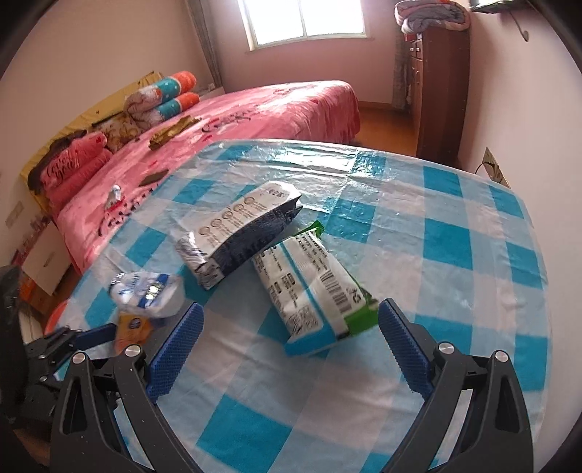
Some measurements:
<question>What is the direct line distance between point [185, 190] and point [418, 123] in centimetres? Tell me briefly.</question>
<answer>About 153.4 centimetres.</answer>
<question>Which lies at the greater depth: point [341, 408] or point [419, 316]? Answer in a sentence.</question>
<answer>I think point [419, 316].</answer>
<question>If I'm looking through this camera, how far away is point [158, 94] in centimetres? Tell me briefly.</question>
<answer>Maybe 138.0 centimetres.</answer>
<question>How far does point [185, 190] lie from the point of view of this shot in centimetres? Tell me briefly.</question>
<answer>Around 32.2 centimetres.</answer>
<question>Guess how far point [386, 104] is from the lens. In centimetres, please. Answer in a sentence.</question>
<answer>It's about 195.4 centimetres away.</answer>
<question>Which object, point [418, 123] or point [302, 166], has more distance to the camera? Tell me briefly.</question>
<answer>point [418, 123]</answer>
